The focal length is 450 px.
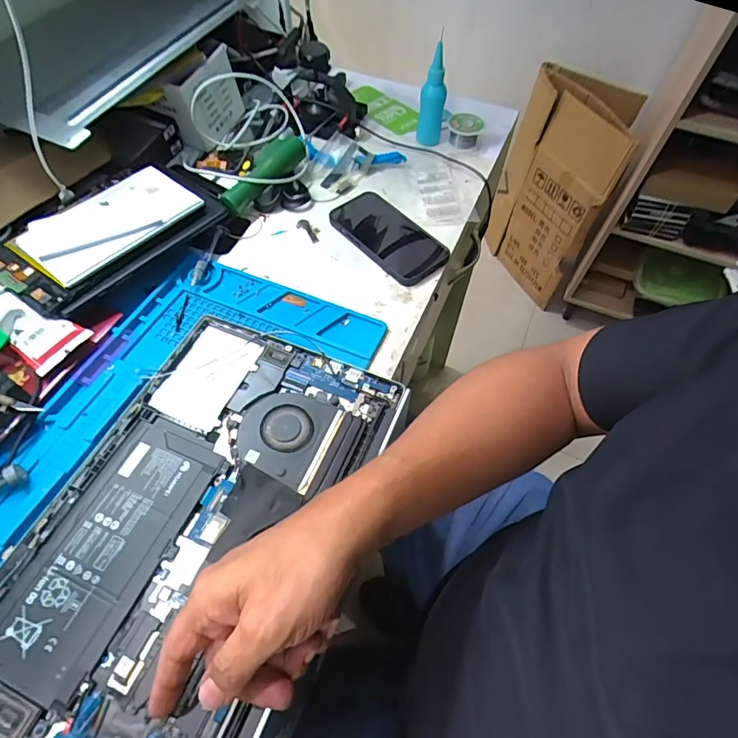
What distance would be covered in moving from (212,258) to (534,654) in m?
0.494

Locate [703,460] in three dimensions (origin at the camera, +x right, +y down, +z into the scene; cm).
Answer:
(15.9, 4.3, 21.4)

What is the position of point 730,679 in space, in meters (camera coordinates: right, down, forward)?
(0.134, 0.115, 0.167)

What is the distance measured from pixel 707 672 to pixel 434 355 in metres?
1.133

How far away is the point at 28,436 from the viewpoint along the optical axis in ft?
1.330

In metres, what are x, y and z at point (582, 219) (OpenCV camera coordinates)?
(0.548, -0.383, 1.153)

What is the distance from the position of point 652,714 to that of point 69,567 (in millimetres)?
375

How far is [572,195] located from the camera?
113.3 cm

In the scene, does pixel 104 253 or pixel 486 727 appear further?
pixel 104 253

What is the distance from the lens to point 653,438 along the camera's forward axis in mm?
255

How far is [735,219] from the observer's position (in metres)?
0.993

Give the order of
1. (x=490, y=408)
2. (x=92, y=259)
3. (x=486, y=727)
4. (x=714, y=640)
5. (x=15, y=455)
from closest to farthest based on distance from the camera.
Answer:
(x=714, y=640), (x=486, y=727), (x=490, y=408), (x=15, y=455), (x=92, y=259)

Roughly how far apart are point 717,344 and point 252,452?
0.337 m

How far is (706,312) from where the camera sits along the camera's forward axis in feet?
0.924

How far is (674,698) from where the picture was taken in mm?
181

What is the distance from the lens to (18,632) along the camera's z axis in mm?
316

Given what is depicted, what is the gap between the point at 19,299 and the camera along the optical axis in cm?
43.3

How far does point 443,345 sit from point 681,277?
61.0 centimetres

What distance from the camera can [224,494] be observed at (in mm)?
370

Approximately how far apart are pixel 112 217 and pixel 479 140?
19.04 inches

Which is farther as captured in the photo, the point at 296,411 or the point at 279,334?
the point at 279,334

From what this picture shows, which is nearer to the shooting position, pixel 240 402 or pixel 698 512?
pixel 698 512

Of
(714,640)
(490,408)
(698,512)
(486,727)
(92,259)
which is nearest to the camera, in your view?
(714,640)
